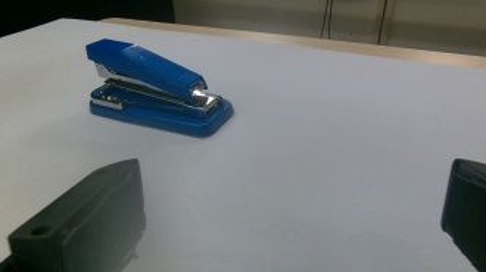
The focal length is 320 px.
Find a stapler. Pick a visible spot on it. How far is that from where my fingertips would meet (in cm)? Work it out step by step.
Where the fingertips would meet: pixel (288, 168), depth ≈ 11.2 cm
Stapler: pixel (152, 94), depth ≈ 27.1 cm
Ahead = object depth − fingertip depth = 27.1 − 11.2 = 15.9 cm
Right of the fingertips ≈ -10.3 cm
Down from the fingertips ≈ -5.3 cm
Distance = √(ahead² + right² + down²) = √(15.9² + (-10.3)² + (-5.3)²) = 19.7 cm
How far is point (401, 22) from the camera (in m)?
1.338
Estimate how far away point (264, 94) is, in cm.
31.0
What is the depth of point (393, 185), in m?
0.204
